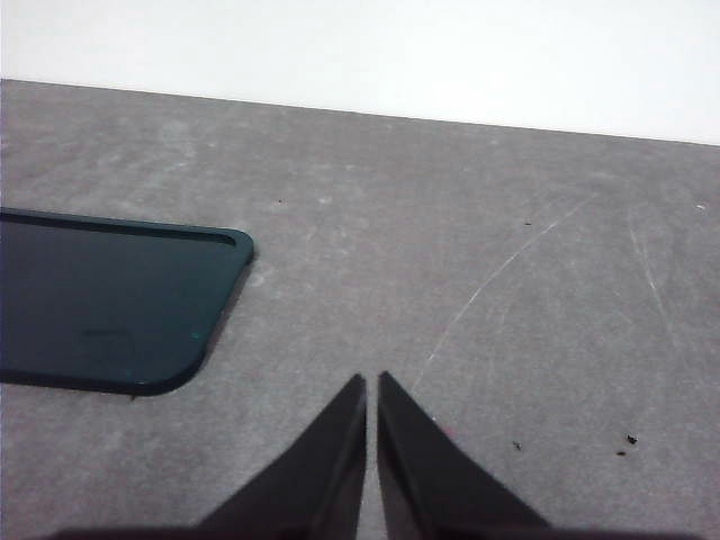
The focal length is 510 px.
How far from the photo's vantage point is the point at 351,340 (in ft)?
1.014

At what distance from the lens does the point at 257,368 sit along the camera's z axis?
0.927 ft

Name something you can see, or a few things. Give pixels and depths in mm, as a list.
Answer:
- dark tray (101, 298): 319 mm

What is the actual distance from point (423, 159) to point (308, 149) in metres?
0.130

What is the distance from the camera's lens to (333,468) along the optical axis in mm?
80

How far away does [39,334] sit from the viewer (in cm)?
28.7

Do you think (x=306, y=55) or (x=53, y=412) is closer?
(x=53, y=412)

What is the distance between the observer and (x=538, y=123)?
0.683 metres

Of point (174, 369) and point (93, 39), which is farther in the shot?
point (93, 39)

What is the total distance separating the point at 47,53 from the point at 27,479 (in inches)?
25.51

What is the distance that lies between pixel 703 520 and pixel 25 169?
1.848 feet

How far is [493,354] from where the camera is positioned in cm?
30.8

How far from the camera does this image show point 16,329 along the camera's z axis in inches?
11.38

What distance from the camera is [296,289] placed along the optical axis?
347 millimetres

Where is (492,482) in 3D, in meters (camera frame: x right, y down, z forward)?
(0.018, 0.032, 0.076)

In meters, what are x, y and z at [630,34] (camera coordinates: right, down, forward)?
(0.317, -0.284, 0.617)

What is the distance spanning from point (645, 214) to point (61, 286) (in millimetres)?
499

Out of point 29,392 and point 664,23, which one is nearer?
point 29,392
